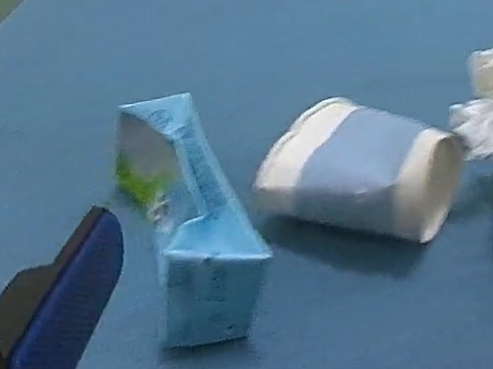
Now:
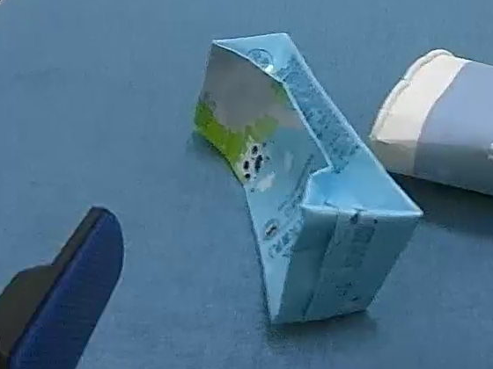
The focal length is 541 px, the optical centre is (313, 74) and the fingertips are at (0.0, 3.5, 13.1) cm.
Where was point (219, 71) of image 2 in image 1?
[128, 131]
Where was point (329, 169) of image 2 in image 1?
[202, 218]
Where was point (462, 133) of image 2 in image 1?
[335, 179]
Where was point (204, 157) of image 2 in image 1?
[123, 205]
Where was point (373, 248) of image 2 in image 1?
[231, 285]
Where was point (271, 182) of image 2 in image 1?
[170, 227]
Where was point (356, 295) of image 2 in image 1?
[231, 324]
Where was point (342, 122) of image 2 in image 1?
[219, 175]
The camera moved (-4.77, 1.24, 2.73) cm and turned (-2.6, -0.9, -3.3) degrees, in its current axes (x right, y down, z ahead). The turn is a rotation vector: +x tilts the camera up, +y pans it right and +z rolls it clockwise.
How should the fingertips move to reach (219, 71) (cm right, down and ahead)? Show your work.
Same point in image 1: (128, 131)
Lens distortion: too large to triangulate
Depth by eye ≈ 22.7 cm
Right of the camera = (x - centre x) · depth / focal length = (219 - 313) · 22.7 / 541 = -3.9 cm
Down from the camera = (y - centre y) · depth / focal length = (71 - 74) · 22.7 / 541 = -0.1 cm
From the fingertips = (right, down, depth) - fingertips = (-3.9, -0.1, 22.7) - (0.0, 3.5, 13.1) = (-3.9, -3.6, 9.6) cm
Between the fingers? no
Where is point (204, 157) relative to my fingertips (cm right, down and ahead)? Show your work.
Same point in image 1: (123, 205)
Lens distortion: too large to triangulate
Depth by eye ≈ 23.6 cm
Right of the camera = (x - centre x) · depth / focal length = (204 - 313) · 23.6 / 541 = -4.8 cm
Down from the camera = (y - centre y) · depth / focal length = (157 - 74) · 23.6 / 541 = 3.6 cm
From the fingertips = (right, down, depth) - fingertips = (-4.8, 3.6, 23.6) - (0.0, 3.5, 13.1) = (-4.8, 0.1, 10.5) cm
Between the fingers? no
